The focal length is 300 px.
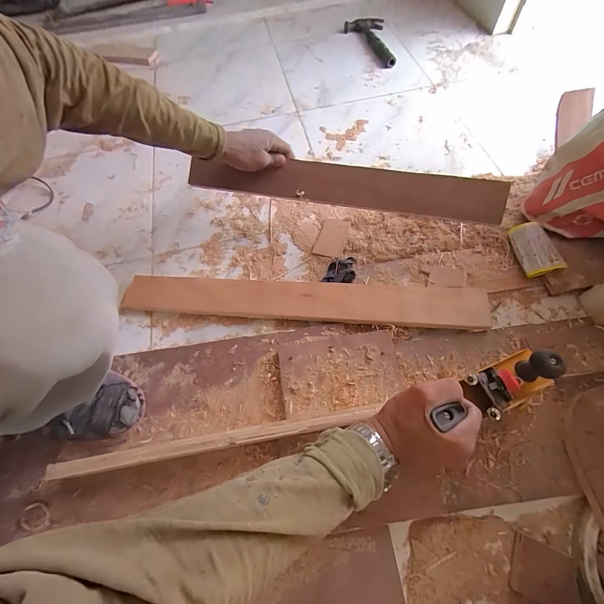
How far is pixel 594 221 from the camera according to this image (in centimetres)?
55.3

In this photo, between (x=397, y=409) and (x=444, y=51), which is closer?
(x=397, y=409)

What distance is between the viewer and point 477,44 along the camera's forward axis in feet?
3.496

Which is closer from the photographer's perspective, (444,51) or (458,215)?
(458,215)

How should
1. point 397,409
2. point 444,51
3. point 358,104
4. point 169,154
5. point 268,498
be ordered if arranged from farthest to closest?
point 444,51 > point 358,104 > point 169,154 > point 397,409 > point 268,498

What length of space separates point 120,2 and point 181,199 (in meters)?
1.370

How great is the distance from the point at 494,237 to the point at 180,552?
0.685 m

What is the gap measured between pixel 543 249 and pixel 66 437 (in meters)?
0.834

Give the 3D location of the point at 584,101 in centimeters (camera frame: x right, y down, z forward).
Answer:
(65.1, -46.2, 69.8)

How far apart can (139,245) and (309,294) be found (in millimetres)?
406

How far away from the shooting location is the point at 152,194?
75.0cm

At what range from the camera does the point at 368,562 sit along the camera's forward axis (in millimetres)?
385

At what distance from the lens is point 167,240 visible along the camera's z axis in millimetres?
668

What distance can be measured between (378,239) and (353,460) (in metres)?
0.463

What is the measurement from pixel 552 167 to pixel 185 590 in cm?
84.6

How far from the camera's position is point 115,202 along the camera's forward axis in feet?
2.442

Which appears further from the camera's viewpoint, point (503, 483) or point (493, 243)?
point (493, 243)

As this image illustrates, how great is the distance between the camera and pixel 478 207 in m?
0.495

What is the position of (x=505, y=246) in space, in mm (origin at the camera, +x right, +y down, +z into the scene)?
(399, -108, 594)

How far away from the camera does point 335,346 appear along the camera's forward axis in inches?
19.41

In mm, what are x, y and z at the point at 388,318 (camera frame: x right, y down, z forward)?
(148, 29, 518)

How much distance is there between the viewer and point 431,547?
15.58 inches

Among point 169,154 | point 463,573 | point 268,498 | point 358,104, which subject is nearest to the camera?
point 268,498
